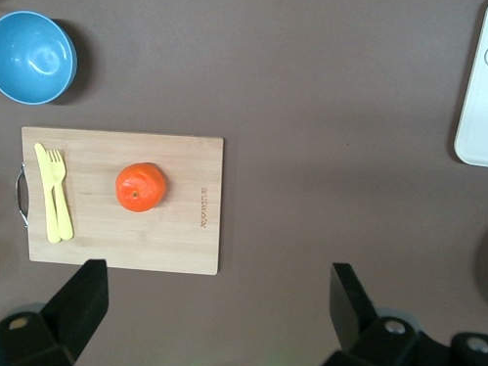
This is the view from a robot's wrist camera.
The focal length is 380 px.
- TCP to the orange seen at (x=141, y=184) along tool axis: 16 inches
- the orange seen at (x=141, y=184) left/right from fingers: 6 inches to the left
